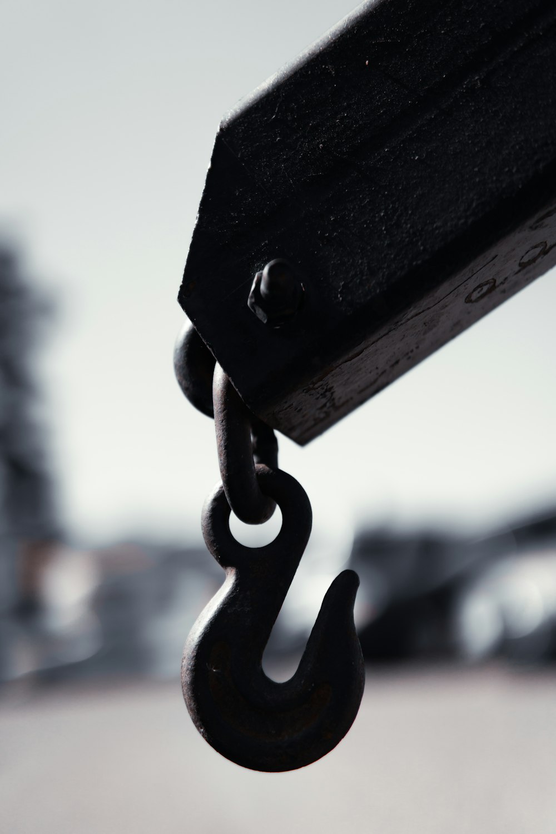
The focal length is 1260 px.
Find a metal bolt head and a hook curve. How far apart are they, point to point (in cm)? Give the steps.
Metal bolt head: at (276, 293), depth ≈ 43.8 cm
Hook curve: at (244, 638), depth ≈ 49.0 cm
Offset in the image plane ≈ 12.9 cm
Depth offset = 49.0 - 43.8 = 5.2 cm
Straight-line distance = sqrt(offset in the image plane^2 + depth offset^2) = sqrt(12.9^2 + 5.2^2) = 13.9 cm
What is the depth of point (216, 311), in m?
0.453
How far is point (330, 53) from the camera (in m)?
0.458
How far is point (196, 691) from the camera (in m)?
0.488
